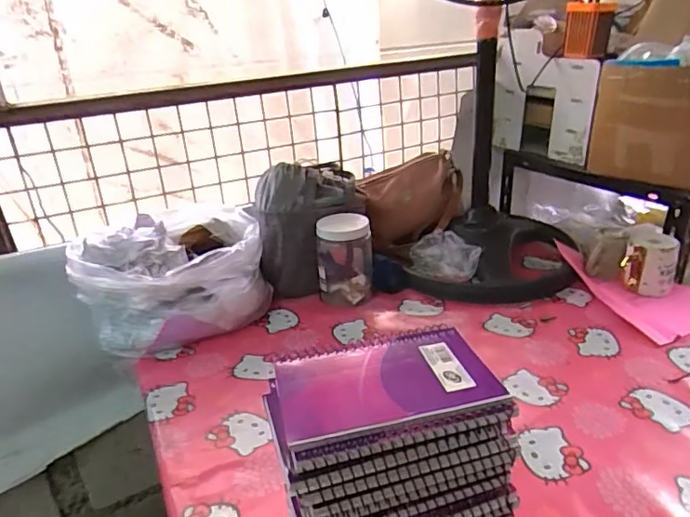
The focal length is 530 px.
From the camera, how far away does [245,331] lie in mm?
929

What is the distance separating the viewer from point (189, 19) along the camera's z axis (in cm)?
172.1

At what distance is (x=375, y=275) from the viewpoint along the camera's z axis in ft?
3.459

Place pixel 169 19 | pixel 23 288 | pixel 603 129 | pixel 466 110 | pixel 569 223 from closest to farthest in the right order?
pixel 23 288 < pixel 603 129 < pixel 466 110 < pixel 569 223 < pixel 169 19

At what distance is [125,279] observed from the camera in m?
0.829

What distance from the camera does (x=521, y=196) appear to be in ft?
4.975

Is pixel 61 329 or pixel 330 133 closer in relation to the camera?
pixel 61 329

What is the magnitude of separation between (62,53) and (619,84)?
152.0cm

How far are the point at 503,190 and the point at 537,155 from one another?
5.80 inches

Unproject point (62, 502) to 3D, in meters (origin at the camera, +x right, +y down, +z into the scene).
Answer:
(-0.562, 0.486, 1.055)

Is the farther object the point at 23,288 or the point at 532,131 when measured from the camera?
the point at 532,131

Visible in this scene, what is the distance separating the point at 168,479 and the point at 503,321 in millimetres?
574

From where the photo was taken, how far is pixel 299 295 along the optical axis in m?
1.028

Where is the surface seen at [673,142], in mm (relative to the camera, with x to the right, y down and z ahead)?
(587, -207, 946)

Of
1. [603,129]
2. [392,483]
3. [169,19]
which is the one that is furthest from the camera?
[169,19]

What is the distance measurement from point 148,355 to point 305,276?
312mm

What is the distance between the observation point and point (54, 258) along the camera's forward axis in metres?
0.930

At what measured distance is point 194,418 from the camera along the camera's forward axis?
0.734 m

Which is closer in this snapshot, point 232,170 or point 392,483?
point 392,483

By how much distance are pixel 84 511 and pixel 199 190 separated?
69.7 centimetres

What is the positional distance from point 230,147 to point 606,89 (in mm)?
734

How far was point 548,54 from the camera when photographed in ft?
3.884

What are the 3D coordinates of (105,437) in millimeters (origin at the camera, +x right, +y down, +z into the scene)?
(-478, 358, 1058)
